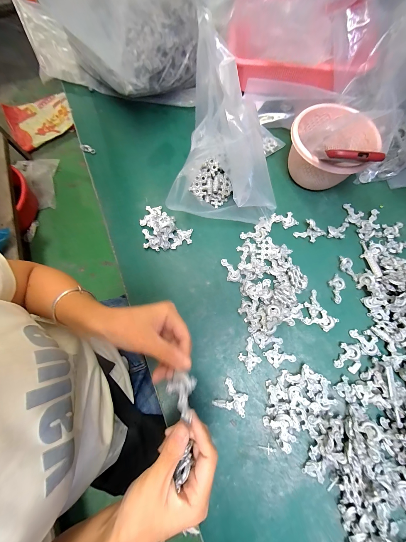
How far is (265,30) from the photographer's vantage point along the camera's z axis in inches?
15.52

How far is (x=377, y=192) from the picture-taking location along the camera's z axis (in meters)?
0.423

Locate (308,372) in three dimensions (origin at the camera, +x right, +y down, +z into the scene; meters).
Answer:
(0.157, 0.152, 0.304)

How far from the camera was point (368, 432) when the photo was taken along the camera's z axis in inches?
11.11

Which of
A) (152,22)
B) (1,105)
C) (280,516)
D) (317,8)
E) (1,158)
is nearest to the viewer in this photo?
(280,516)

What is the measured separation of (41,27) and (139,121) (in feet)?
1.143

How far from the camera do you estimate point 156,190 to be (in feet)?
1.361

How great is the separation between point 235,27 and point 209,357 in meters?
0.613

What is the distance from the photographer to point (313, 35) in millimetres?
377

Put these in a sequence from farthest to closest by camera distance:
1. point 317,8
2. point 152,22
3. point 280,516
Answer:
point 152,22, point 317,8, point 280,516

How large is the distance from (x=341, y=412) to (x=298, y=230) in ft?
0.981

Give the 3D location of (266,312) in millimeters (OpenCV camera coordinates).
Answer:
(99, 65, 318)

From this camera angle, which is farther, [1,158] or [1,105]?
[1,105]

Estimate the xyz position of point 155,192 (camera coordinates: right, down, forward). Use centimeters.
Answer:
(-9.6, -15.9, 41.2)

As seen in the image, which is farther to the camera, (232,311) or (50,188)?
(50,188)

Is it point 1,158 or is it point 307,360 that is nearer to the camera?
point 307,360

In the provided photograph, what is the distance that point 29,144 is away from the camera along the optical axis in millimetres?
1342

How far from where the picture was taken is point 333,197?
0.420 meters

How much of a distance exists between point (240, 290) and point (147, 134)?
16.26 inches

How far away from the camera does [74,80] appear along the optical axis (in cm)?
49.5

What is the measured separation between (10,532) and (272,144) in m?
0.632

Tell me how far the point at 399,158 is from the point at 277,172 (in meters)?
0.243

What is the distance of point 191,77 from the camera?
469 millimetres
